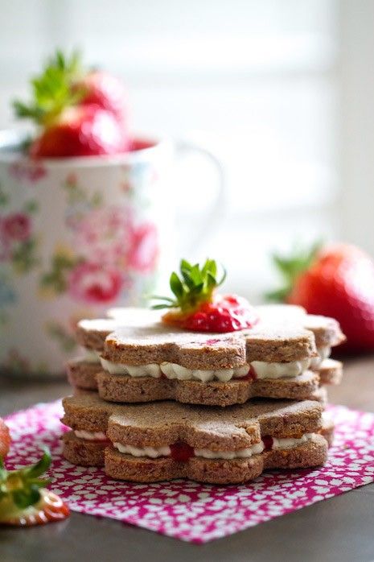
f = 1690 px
[request] Tell me the distance between the camera and the cookie top layer located at (x=209, y=349). In inches, please. Number only.
[reply] 19.0
[request] Distance of the cookie bottom layer located at (x=193, y=466) from the lens? In inches, please. Number only.
[reply] 18.9
[request] Point (x=110, y=289) is how far from the camera? In inches, please. Number only.
[reply] 23.8
[request] depth from camera for the stack of sandwich cookie located at (x=206, y=386)
In inches, please. Number only.
[reply] 19.1
[request] Compared to point (x=200, y=378), how much farther from the lens is point (x=52, y=299)? In inches, please. Number only.
[reply] 4.6
[request] Which is nearest the camera out of point (x=73, y=261) and the sandwich cookie located at (x=192, y=439)?
[reply] sandwich cookie located at (x=192, y=439)
[request] Checking: how far is the cookie bottom layer located at (x=193, y=466) from the cookie top layer located at (x=209, y=349)? In inches, please. Number only.
[reply] 1.3
